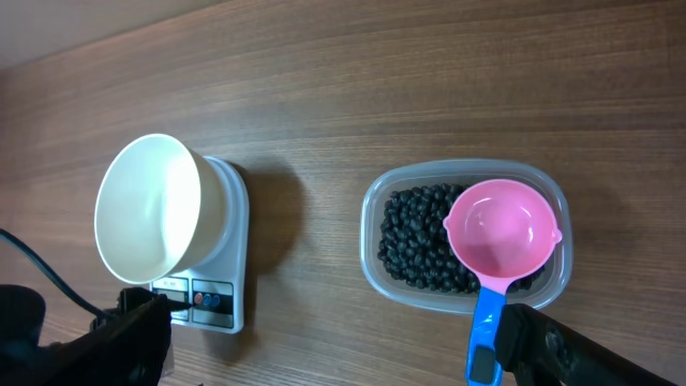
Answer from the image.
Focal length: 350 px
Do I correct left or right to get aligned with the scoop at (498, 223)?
right
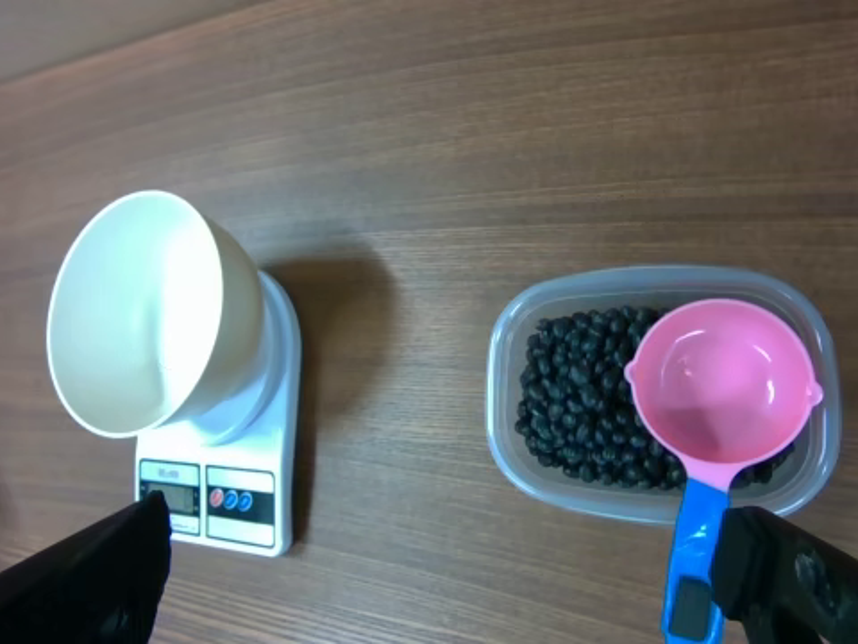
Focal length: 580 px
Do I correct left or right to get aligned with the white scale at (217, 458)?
left
